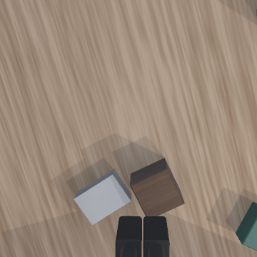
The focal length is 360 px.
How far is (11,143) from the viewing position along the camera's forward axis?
1.339 feet

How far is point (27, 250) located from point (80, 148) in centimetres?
13.8

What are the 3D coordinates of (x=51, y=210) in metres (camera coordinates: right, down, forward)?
(-0.088, 0.094, 0.421)

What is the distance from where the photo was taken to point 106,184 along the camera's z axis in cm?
39.1

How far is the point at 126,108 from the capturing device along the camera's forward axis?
0.398 m

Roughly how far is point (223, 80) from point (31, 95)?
20.8 centimetres

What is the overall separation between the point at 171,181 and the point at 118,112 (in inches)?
3.76

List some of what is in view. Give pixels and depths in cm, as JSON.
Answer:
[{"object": "block", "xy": [155, 188], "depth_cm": 36.9}]

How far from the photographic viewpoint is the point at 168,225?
421 millimetres

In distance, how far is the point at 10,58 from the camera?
392 millimetres

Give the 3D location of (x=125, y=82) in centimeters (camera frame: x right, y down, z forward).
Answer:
(-0.3, -5.0, 39.3)

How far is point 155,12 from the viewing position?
379 mm

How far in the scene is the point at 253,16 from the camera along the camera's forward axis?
0.377 m

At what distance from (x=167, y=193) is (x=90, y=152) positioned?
99 mm

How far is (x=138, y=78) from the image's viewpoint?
15.42 inches
